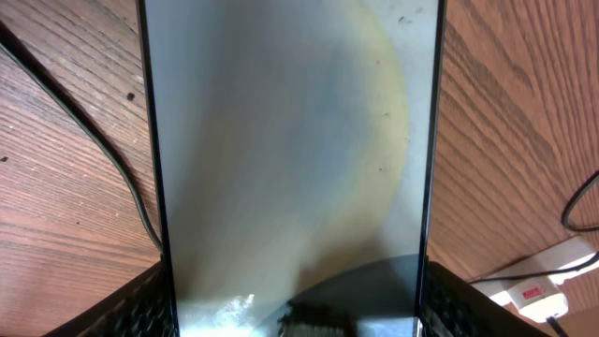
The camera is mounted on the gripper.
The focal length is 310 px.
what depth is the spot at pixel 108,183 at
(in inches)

About 7.3 inches

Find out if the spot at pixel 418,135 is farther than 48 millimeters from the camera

Yep

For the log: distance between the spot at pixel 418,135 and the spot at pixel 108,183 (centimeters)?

About 18.7 centimeters

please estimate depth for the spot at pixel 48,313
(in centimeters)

About 28.1 centimeters

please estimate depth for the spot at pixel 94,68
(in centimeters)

About 13.9 centimeters

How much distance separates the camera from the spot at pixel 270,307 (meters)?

About 0.081 meters

